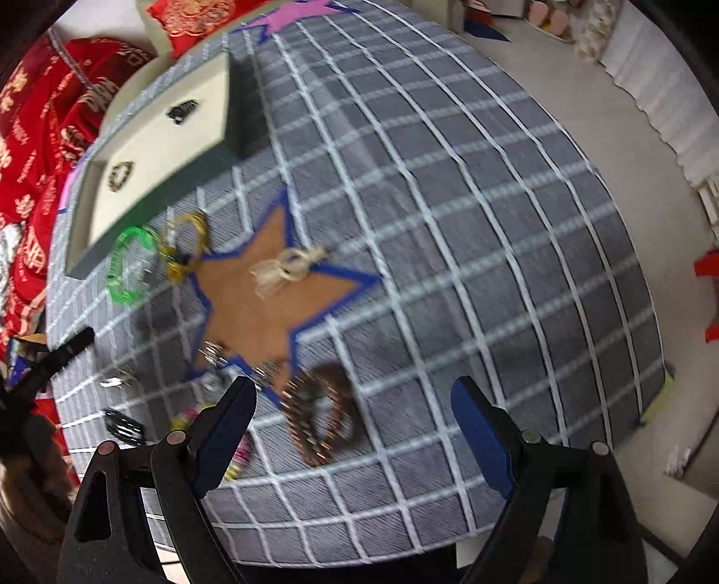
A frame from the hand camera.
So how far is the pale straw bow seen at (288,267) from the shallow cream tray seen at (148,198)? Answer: The actual distance between the pale straw bow seen at (288,267) and the shallow cream tray seen at (148,198) is close to 6.2 inches.
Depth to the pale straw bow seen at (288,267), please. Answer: The camera sees the pale straw bow seen at (288,267) at a depth of 6.9 inches.
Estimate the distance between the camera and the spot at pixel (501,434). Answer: The camera sees the spot at pixel (501,434) at a depth of 2.7 inches.
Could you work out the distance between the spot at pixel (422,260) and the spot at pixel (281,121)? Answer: A string stretched from the spot at pixel (422,260) to the spot at pixel (281,121) would measure 6.9 inches.
